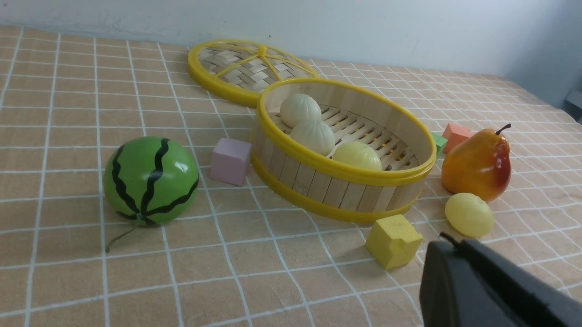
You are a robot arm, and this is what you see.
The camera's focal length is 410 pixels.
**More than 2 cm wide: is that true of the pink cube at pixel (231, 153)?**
yes

